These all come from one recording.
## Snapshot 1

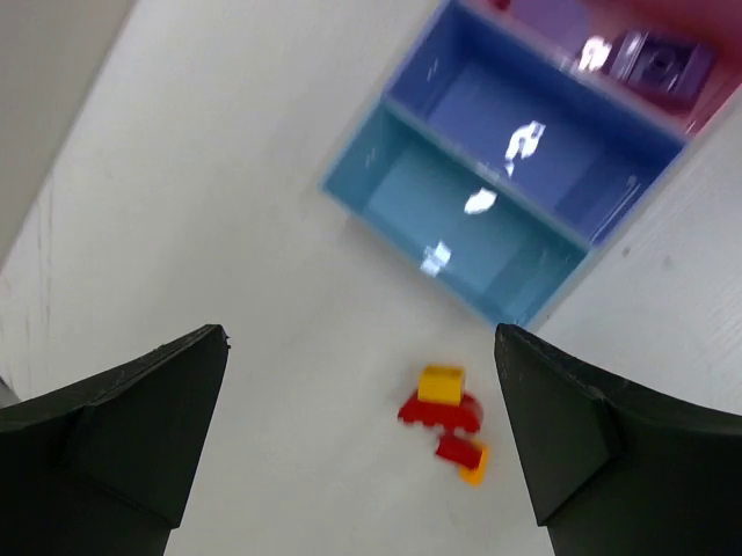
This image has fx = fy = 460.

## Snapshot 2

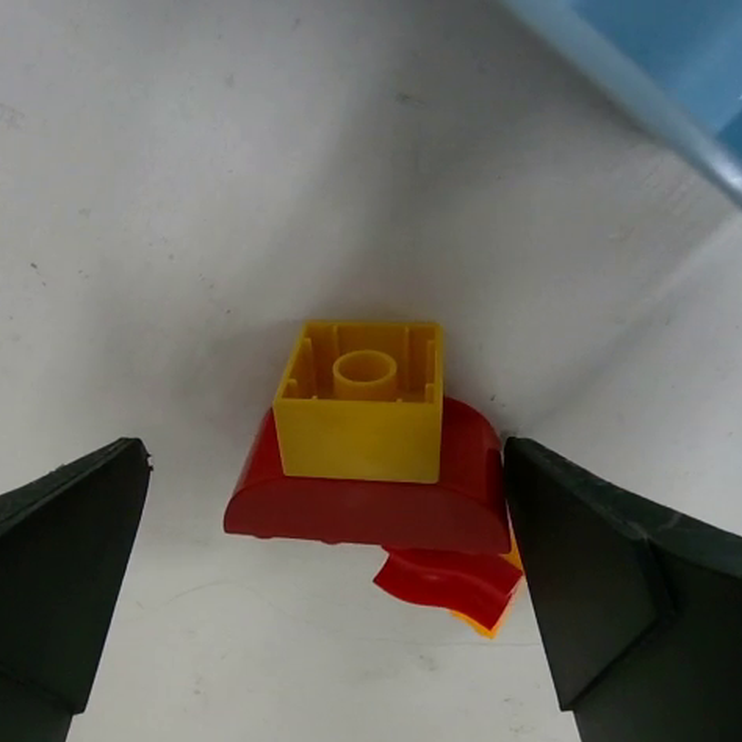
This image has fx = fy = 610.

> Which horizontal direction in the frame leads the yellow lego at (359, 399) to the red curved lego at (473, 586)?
Right.
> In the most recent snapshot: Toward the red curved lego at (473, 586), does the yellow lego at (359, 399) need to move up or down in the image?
Down.
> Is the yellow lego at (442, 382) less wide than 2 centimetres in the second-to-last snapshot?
No.
